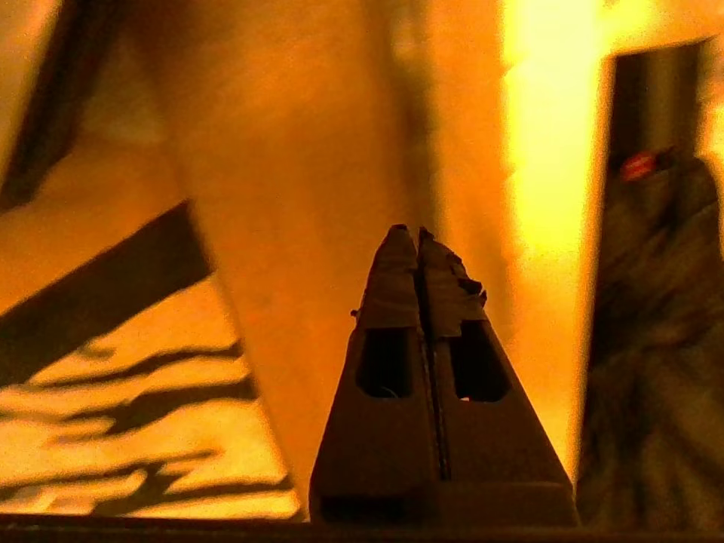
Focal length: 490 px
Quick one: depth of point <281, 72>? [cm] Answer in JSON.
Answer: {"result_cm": 49.4}
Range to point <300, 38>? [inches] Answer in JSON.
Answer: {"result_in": 19.1}
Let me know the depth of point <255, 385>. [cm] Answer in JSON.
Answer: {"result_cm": 64.9}
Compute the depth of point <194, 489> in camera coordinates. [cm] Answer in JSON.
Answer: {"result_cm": 69.4}
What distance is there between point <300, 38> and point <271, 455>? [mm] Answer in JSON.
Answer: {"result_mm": 546}
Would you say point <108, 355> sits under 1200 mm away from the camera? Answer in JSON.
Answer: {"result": true}
